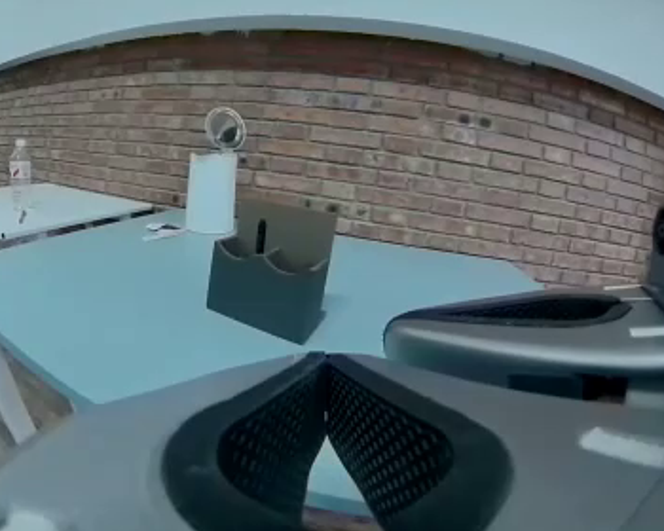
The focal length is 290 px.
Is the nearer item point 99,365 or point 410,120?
point 99,365

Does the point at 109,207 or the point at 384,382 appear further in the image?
the point at 109,207

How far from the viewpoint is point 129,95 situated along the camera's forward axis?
0.85 meters

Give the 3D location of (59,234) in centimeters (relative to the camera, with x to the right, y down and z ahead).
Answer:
(-74.8, -5.8, 60.2)

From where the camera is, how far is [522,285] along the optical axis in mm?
662

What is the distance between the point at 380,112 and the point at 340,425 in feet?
2.86

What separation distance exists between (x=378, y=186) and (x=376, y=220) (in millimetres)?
108

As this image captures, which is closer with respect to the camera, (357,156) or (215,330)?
(215,330)

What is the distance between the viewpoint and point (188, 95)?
83.2 cm

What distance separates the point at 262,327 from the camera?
1.207 ft

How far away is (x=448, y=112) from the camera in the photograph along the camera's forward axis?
75.9 cm

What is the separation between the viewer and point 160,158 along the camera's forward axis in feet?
3.01

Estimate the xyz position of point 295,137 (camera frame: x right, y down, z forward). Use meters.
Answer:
(-0.116, -0.404, 0.840)

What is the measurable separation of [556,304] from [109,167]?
4.578 ft

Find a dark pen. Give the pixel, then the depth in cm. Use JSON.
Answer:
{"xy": [262, 238], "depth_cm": 35.4}

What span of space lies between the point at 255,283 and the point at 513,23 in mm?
922

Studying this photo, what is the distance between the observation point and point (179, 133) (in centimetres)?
87.9

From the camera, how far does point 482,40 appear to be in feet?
1.95
